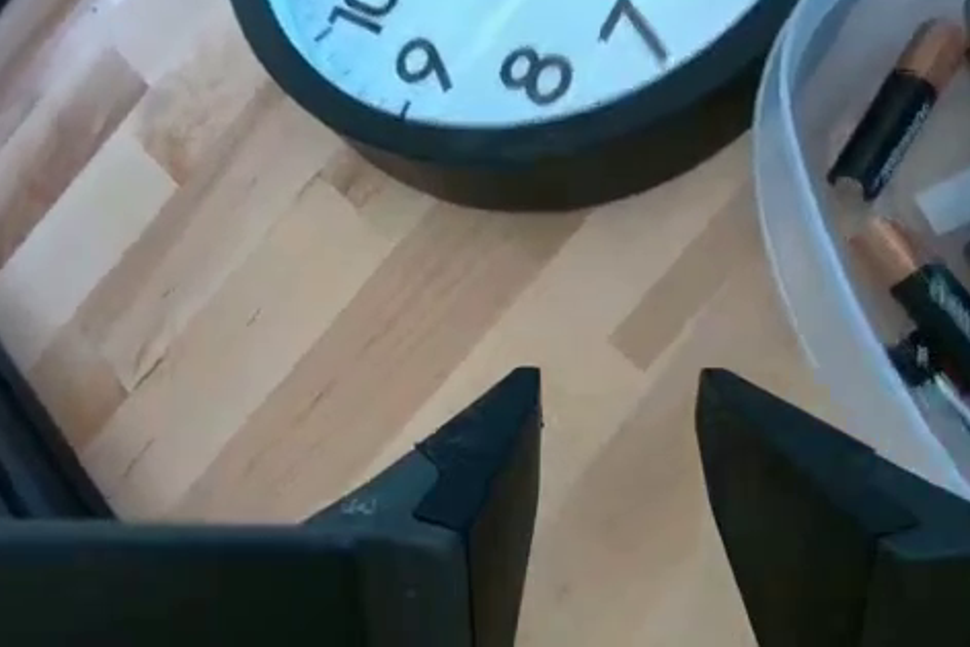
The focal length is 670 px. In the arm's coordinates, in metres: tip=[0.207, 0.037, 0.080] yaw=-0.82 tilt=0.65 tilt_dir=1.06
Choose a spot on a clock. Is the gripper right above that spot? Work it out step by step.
Clock: pixel (523, 48)
Spot straight below the gripper: (643, 425)
Gap right in the image: about -0.029 m
Gap up in the image: about 0.108 m
Image right, in the arm's axes = (cos(yaw), sin(yaw)) = (cos(-0.82), sin(-0.82)) = (0.682, -0.731)
Image up, in the arm's axes = (-sin(yaw), cos(yaw)) = (0.731, 0.682)
Move = gap right * image right + gap up * image up = -0.029 * (0.682, -0.731) + 0.108 * (0.731, 0.682) = (0.059, 0.095) m
Goal = tip + move = (0.207, 0.037) + (0.059, 0.095) = (0.266, 0.132) m
Length of the move = sqrt(0.059^2 + 0.095^2) = 0.112 m
Lined up (within 0.02 m)? 0.112 >= 0.02, so no
